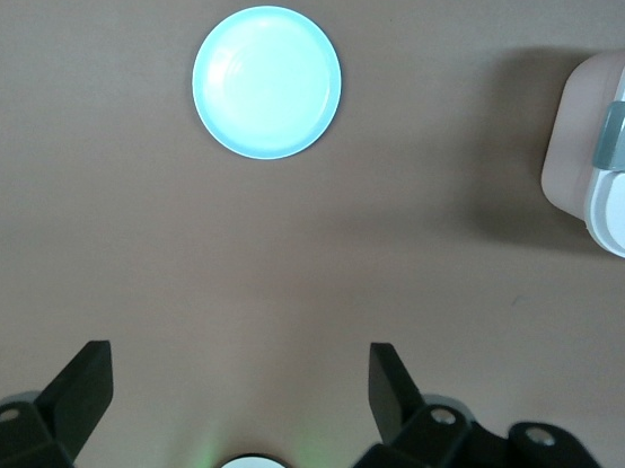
how far to strafe and how far to raise or lower to aim at the light-blue plate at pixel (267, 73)
Report lengths in inches. Roughly is fine. 0 inches to the right, 7 inches up.
remaining gripper advance to the light-blue plate? Report lengths in inches. Roughly is fine. 16 inches.
